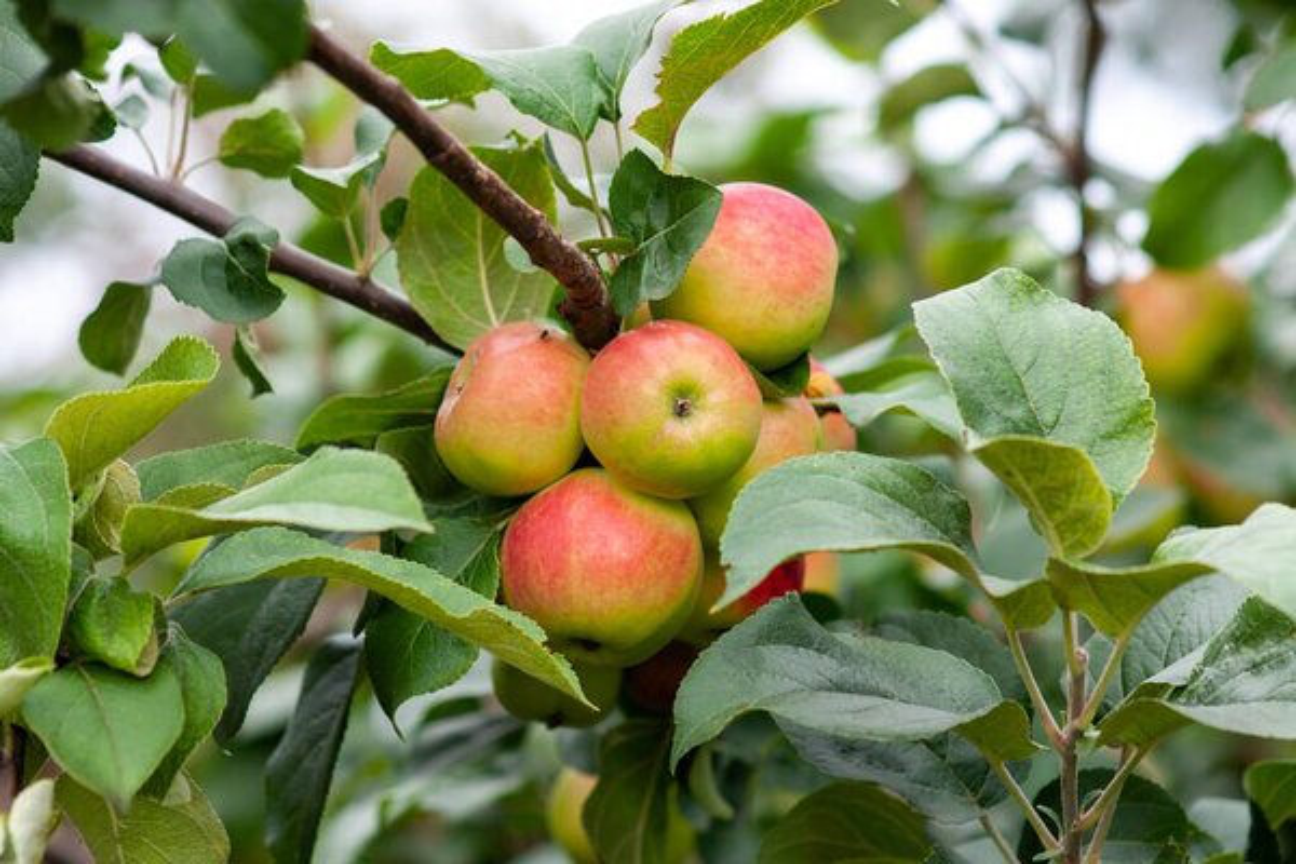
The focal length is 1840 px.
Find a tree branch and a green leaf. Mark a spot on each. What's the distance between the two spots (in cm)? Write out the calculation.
Tree branch: at (279, 253), depth: about 69.8 cm
Green leaf: at (394, 588), depth: about 54.0 cm
Difference across the image: about 13.1 cm
Depth difference = 69.8 - 54.0 = 15.8 cm
Total distance = sqrt(difference across the image^2 + depth difference^2) = sqrt(13.1^2 + 15.8^2) = 20.5 cm
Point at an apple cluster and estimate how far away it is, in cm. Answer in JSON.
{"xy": [646, 452], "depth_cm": 60.1}
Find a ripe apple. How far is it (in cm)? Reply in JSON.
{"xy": [603, 569], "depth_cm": 60.6}
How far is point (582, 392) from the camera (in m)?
0.63
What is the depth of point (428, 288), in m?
0.70
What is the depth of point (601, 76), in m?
0.65
